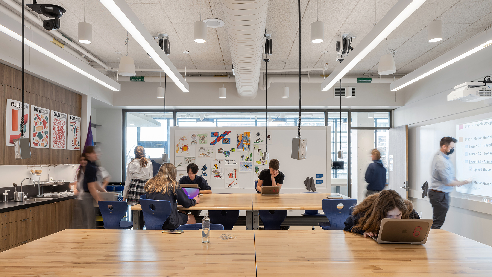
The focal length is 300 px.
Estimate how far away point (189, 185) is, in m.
4.242
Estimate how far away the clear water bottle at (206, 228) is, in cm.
203.5
